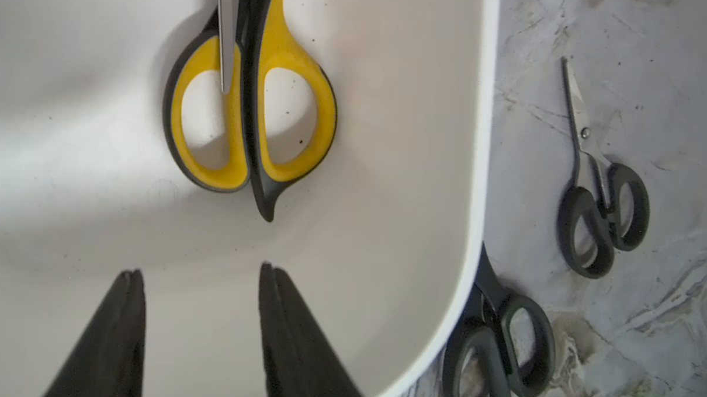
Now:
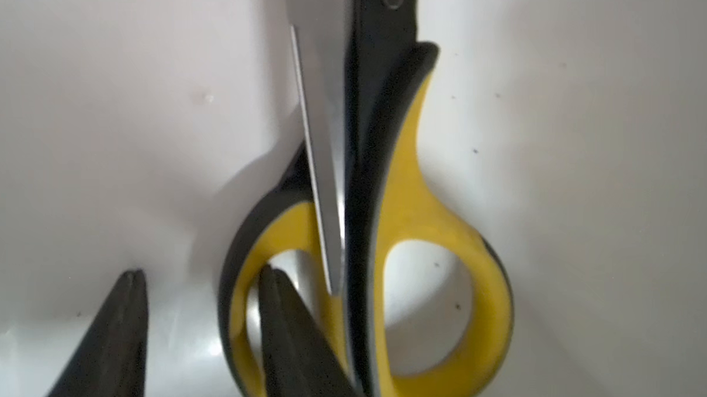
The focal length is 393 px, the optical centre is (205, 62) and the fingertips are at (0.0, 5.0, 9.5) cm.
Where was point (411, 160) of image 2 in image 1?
[279, 14]
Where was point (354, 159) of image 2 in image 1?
[248, 13]
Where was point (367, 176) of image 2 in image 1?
[255, 24]
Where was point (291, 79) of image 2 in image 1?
out of view
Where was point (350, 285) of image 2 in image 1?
[244, 88]
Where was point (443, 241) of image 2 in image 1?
[296, 67]
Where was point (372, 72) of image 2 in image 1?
out of view
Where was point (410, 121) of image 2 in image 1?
out of view
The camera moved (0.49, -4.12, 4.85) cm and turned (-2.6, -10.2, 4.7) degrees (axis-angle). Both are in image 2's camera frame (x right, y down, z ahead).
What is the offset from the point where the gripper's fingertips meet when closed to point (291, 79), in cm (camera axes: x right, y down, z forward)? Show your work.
Match in image 1: out of view, so can't triangulate
Depth ≈ 8.8 cm
Right of the camera = (x − centre x) × depth / focal length = (291 − 205) × 8.8 / 393 = 1.9 cm
Down from the camera = (y − centre y) × depth / focal length = (79 − 62) × 8.8 / 393 = 0.4 cm
Offset = (right, down, depth) − fingertips = (1.9, 0.4, 8.8) − (0.0, 5.0, 9.5) = (1.9, -4.6, -0.7) cm
Between the fingers? no
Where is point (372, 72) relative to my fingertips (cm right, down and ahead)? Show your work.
Match in image 1: out of view, so can't triangulate
Depth ≈ 8.1 cm
Right of the camera = (x − centre x) × depth / focal length = (372 − 205) × 8.1 / 393 = 3.4 cm
Down from the camera = (y − centre y) × depth / focal length = (72 − 62) × 8.1 / 393 = 0.2 cm
Offset = (right, down, depth) − fingertips = (3.4, 0.2, 8.1) − (0.0, 5.0, 9.5) = (3.4, -4.8, -1.4) cm
Between the fingers? no
